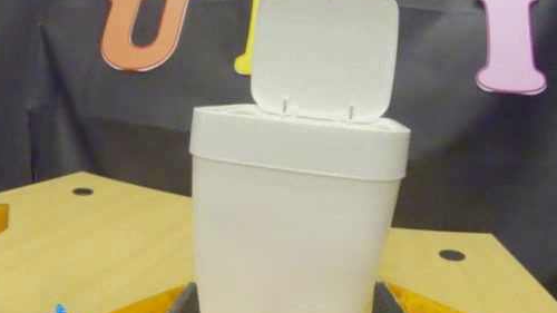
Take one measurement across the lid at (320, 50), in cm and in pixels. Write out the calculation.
Actual size ≈ 19.5 cm
Opposite edges: (254, 45), (395, 57)
Apparent size = √((395 - 254)² + (57 - 45)²) = 142 px
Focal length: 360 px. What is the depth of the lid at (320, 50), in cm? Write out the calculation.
Distance from the camera = focal length × actual size / apparent size = 360 × 19.5 / 142 = 49.4 cm
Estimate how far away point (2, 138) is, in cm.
86.6
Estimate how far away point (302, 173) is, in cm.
29.4
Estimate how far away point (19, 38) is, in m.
0.864
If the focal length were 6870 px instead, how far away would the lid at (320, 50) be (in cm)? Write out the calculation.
Distance from the camera = focal length × actual size / apparent size = 6870 × 19.5 / 142 = 943.4 cm
